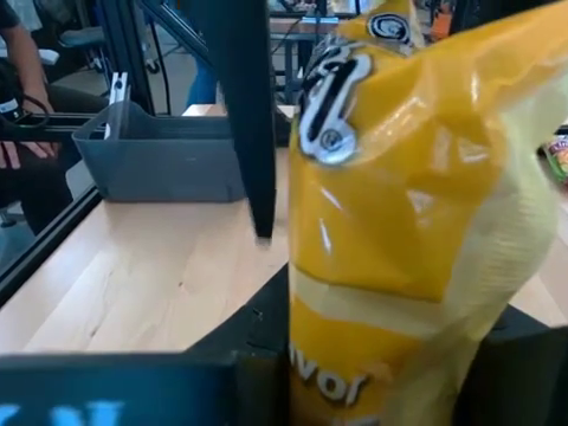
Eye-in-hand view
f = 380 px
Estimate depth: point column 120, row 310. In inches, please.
The camera is 12.8 inches from point column 120, row 310.
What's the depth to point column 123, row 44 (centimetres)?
The camera is 52.5 centimetres from point column 123, row 44.
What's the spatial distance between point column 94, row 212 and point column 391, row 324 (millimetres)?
Looks like 456 millimetres.
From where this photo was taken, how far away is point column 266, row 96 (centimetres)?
Roughly 9.4 centimetres from the viewpoint.
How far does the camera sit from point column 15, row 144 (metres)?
Maybe 1.025 metres.
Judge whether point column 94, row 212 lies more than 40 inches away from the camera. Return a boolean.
False
